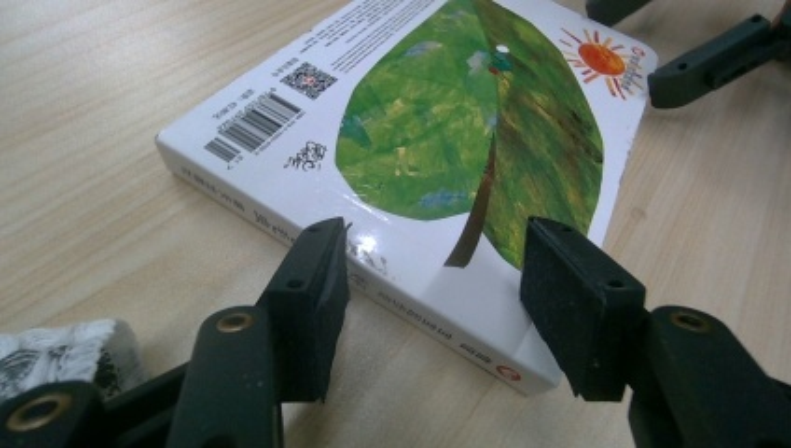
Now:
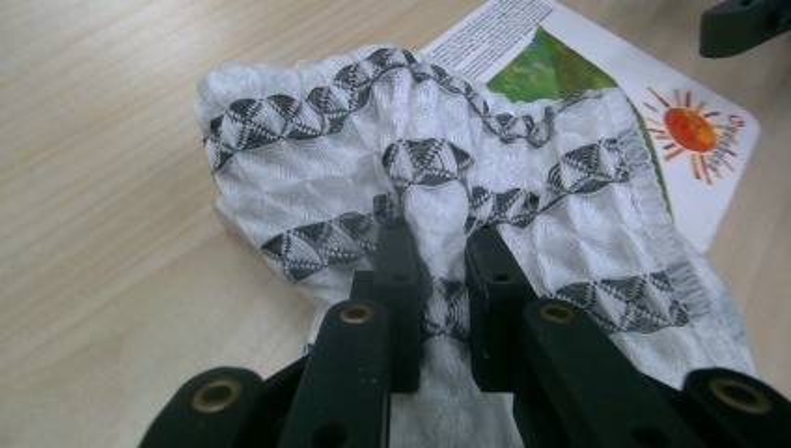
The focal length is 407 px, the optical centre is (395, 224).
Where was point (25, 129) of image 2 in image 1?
out of view
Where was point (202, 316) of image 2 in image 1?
hidden
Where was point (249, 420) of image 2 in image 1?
on the gripper
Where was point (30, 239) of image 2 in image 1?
out of view
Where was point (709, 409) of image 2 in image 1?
on the gripper
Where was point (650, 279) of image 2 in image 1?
hidden
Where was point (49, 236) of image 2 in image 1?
out of view
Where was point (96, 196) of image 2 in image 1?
out of view
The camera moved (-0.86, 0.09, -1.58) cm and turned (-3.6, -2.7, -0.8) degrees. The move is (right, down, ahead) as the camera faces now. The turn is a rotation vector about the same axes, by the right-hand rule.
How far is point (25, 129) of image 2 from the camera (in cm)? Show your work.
Match in image 1: out of view, so can't triangulate
Estimated depth ≈ 14.2 cm
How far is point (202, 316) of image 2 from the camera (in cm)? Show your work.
Match in image 1: hidden, so can't triangulate
Estimated depth ≈ 12.0 cm
